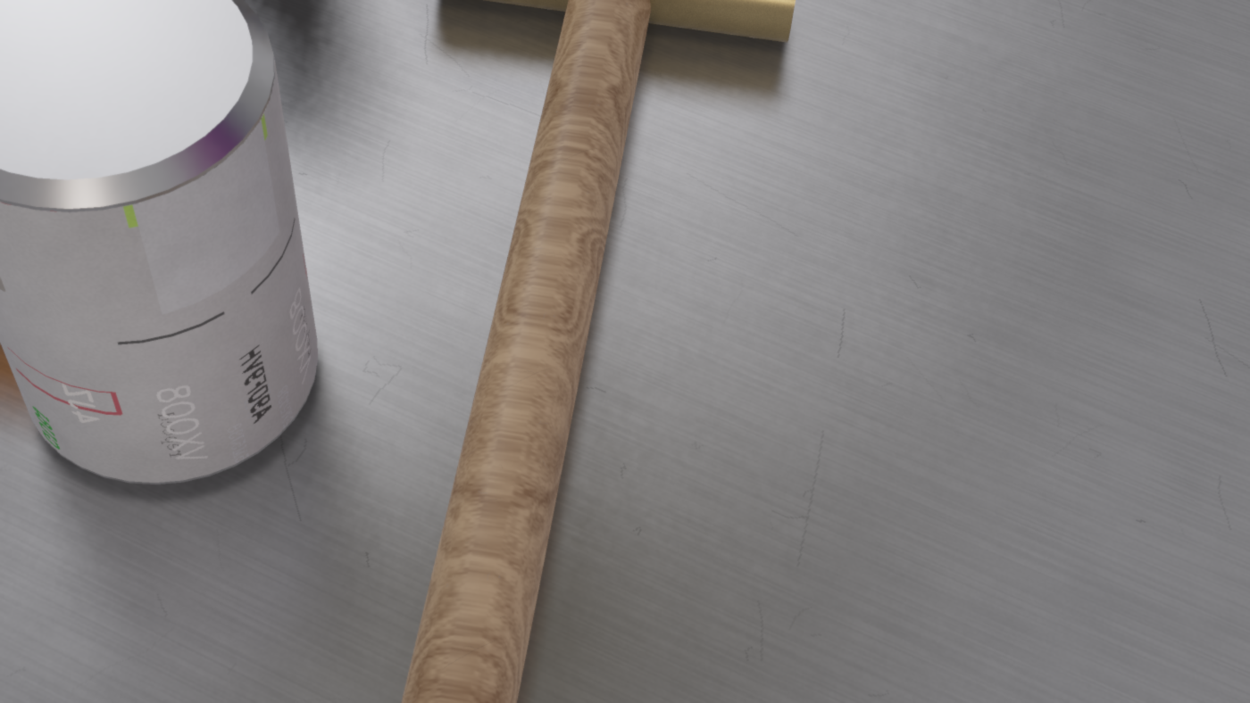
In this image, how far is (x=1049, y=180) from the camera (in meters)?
0.49

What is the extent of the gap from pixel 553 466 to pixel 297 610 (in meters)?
0.07

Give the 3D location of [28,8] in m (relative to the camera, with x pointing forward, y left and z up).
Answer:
(0.356, 0.126, 0.073)

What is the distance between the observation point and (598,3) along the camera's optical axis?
49.1 centimetres

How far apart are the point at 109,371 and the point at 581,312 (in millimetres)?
119

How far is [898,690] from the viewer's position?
0.40 m

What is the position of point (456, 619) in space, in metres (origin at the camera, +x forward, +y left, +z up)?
(0.371, 0.037, -0.059)

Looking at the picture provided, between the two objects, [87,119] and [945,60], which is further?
[945,60]

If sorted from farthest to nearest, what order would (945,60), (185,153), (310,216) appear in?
(945,60), (310,216), (185,153)

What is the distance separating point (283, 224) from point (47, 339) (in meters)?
0.06

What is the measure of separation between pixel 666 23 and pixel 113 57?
0.21 meters

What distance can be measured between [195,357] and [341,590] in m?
0.07

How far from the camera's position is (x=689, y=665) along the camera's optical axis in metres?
0.40

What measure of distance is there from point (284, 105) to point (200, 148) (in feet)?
0.53

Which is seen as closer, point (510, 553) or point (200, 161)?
point (200, 161)

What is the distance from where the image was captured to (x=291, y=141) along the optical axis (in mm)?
486

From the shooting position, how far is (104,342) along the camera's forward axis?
1.196 feet

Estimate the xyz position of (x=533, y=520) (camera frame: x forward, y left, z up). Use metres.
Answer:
(0.391, 0.021, -0.039)

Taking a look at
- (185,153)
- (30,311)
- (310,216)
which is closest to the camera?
(185,153)

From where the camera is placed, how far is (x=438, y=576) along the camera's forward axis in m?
0.38

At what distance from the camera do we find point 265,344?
393mm

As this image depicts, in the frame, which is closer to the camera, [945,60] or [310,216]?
[310,216]

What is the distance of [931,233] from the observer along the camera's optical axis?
47.9cm
